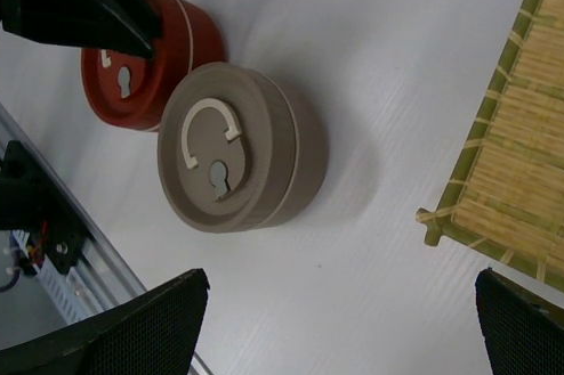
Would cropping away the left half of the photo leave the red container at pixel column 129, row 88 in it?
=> no
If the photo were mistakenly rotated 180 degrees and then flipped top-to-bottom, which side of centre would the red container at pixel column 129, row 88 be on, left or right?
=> right
